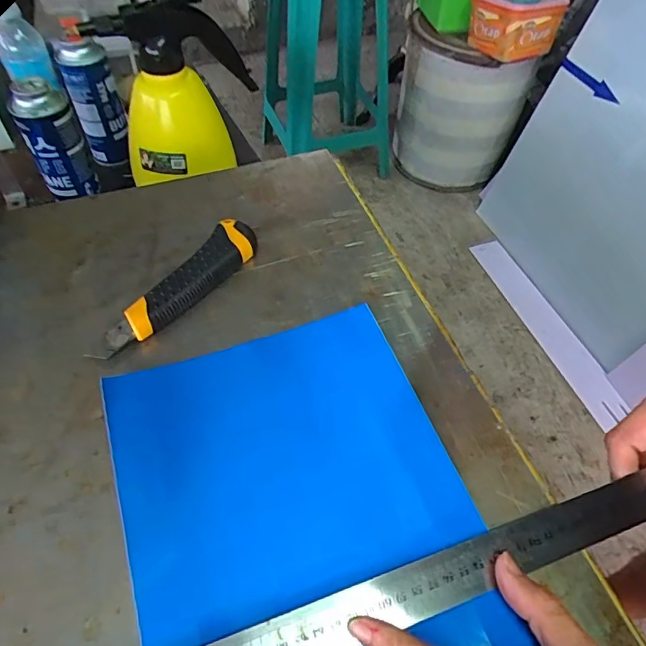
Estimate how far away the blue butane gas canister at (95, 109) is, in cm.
71.2
